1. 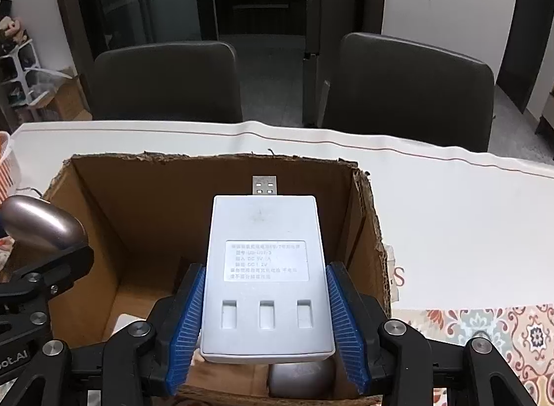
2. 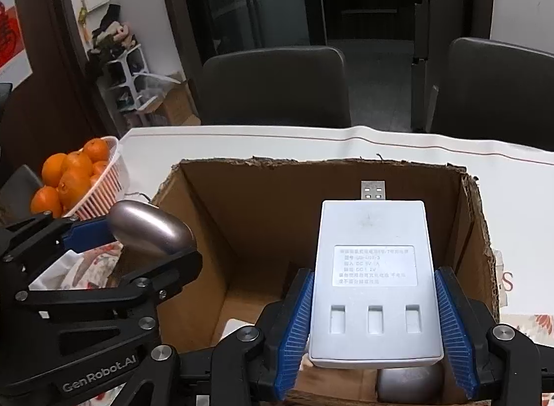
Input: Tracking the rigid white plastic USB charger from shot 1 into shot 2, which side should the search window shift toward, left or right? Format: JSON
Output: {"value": "right"}
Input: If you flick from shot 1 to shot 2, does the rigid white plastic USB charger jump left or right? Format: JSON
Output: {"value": "right"}
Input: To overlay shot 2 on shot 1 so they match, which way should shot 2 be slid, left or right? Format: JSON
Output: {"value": "left"}
